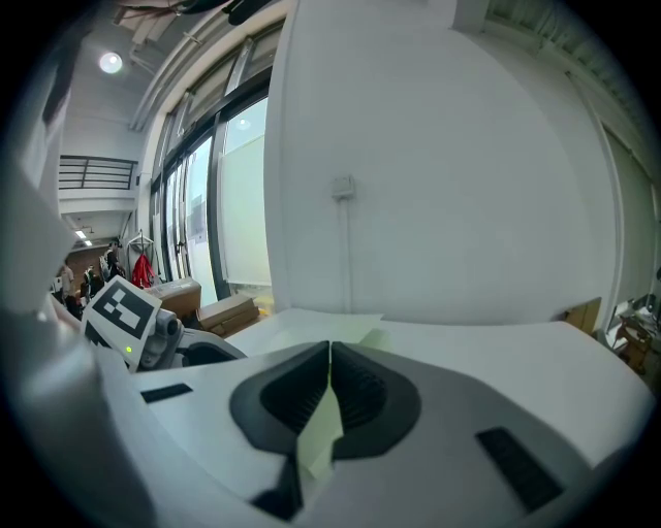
[request] Please compare the spot at (198, 170) and the spot at (462, 352) and say which is nearer to the camera.
[reply] the spot at (462, 352)
[request] please estimate depth for the spot at (438, 170)
(in inches) No need to be exact. Spell it out.
[reply] seventeen inches
[request] Camera distance of the spot at (328, 284)? (in inches) No need to be exact. Spell it out.
[reply] twenty-five inches
[request] how far behind the spot at (218, 315), depth-wise, is the spot at (233, 207)? (in inches) No need to be exact. Spell it out.
[reply] twenty-seven inches
